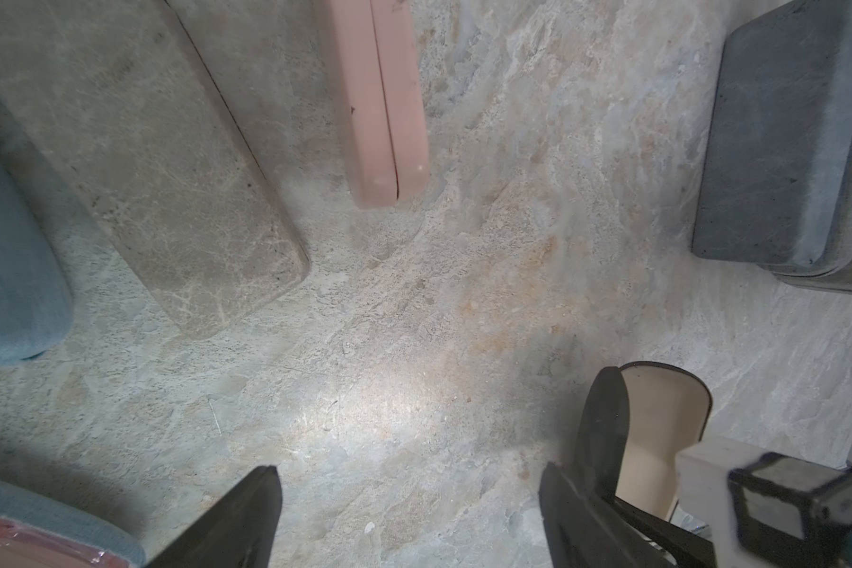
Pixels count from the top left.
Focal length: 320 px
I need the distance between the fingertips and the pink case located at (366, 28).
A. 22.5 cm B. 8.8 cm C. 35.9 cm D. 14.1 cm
D.
